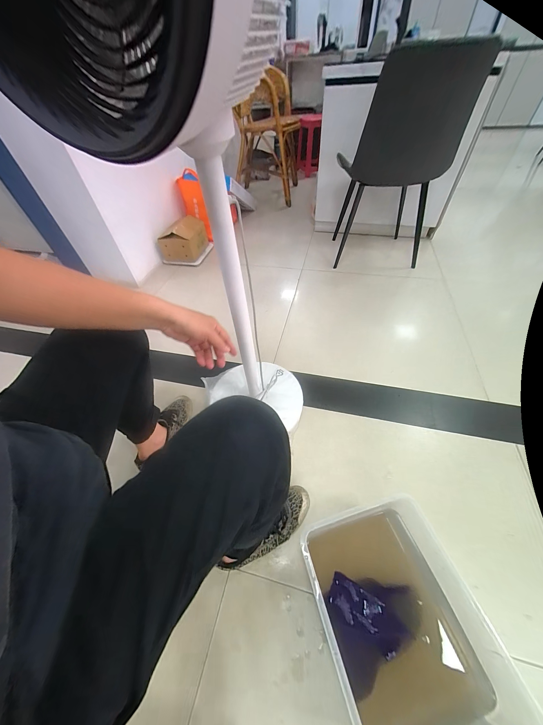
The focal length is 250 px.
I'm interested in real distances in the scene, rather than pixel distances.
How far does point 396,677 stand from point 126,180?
221.8cm

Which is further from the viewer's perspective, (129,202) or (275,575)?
(129,202)

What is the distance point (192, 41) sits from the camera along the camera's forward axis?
0.572ft

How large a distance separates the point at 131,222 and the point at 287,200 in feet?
4.245

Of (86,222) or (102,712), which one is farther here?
(86,222)

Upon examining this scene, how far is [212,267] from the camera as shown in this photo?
64.93 inches

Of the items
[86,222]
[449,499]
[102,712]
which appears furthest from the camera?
[86,222]

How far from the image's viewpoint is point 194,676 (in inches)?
20.09

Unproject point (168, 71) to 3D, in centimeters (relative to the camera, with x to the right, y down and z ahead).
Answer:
(-7.8, -22.1, 18.8)

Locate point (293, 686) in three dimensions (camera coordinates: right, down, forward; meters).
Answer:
(0.045, 0.661, 0.505)

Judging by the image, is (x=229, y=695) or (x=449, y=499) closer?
(x=229, y=695)

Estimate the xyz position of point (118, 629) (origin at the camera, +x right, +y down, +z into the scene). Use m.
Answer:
(-0.155, 0.270, 0.249)

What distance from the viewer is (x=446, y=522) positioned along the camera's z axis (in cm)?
66.3

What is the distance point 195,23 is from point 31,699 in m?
0.532

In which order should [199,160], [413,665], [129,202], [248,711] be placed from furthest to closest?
[129,202], [413,665], [248,711], [199,160]

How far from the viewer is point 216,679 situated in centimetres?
51.1

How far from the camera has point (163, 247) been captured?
1.571 metres

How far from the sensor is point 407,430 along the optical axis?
0.827 meters

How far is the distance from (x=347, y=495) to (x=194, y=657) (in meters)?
0.495

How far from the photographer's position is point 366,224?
1.656 m

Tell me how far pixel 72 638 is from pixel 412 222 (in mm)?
2023

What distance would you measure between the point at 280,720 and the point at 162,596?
496 mm

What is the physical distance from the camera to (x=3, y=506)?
0.201 metres
